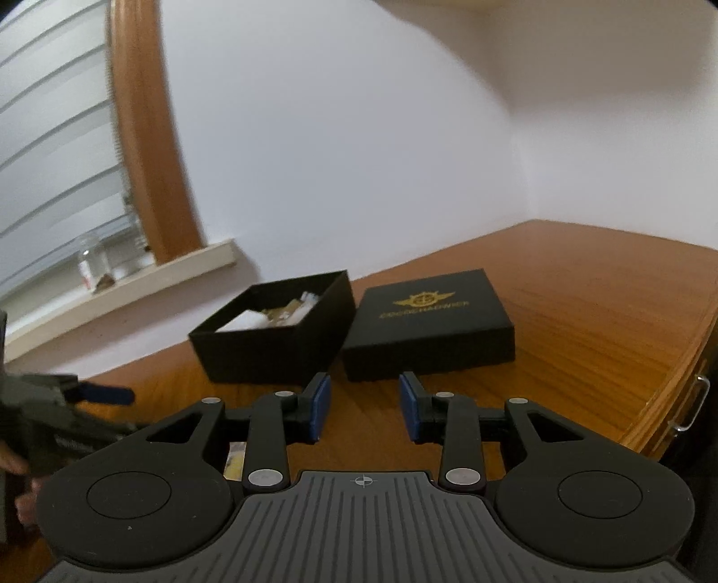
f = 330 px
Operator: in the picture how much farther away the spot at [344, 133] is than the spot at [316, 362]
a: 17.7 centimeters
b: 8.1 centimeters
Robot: a
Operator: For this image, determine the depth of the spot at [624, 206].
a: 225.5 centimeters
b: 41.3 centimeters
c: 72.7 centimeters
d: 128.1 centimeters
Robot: b
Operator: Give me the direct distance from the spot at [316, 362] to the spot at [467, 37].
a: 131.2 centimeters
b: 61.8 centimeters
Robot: b
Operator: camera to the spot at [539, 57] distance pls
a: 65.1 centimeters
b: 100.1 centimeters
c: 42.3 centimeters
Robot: c
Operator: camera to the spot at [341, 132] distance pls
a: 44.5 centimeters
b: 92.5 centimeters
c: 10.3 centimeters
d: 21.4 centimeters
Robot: a
